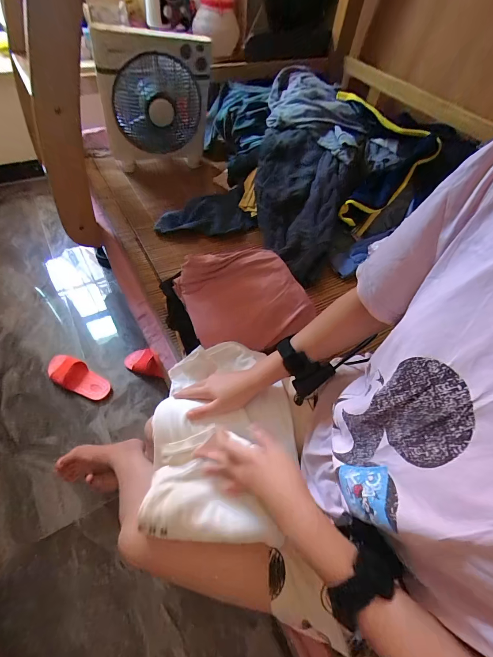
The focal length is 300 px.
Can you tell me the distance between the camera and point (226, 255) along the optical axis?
25.67 inches

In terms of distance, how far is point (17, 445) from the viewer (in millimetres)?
843

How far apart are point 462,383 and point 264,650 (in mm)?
811

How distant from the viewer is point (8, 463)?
0.812 m

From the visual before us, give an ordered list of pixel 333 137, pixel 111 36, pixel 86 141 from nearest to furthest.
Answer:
pixel 111 36 → pixel 333 137 → pixel 86 141

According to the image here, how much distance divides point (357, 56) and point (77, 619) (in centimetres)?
211.9

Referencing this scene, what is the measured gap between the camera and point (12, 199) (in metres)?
1.500

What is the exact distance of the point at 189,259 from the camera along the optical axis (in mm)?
601

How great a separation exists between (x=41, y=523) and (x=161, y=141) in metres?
1.209

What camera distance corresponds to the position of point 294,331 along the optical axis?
64.9 centimetres

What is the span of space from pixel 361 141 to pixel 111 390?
44.51 inches

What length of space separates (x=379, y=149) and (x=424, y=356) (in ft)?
3.167

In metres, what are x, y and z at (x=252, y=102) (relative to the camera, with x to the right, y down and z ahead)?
(0.020, -0.801, 1.063)

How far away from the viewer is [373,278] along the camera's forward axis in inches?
13.66

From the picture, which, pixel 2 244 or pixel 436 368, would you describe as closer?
pixel 436 368

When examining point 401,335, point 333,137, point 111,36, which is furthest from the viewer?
point 333,137

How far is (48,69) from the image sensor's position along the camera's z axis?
58.9cm

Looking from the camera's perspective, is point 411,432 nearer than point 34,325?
Yes

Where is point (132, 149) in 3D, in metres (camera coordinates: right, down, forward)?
(-0.394, -0.622, 1.041)

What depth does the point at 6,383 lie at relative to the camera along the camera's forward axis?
0.995 metres

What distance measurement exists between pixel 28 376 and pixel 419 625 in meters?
1.189

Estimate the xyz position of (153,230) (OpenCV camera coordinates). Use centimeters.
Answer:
(-26.8, -28.2, 86.1)

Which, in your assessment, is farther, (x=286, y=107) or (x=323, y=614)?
(x=286, y=107)
